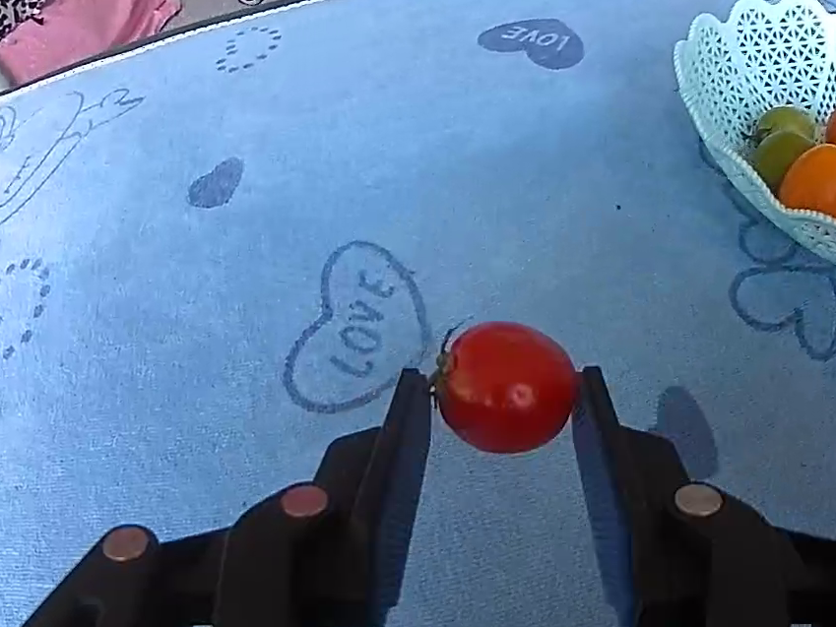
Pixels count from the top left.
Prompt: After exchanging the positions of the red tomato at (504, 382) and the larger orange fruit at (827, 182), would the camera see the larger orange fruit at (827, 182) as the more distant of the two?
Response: no

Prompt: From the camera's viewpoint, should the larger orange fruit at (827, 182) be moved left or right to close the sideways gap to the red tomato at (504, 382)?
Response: left

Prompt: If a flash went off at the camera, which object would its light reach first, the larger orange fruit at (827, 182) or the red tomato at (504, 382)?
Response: the red tomato

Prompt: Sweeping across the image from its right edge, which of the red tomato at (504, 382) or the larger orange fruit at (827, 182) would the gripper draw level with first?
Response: the larger orange fruit

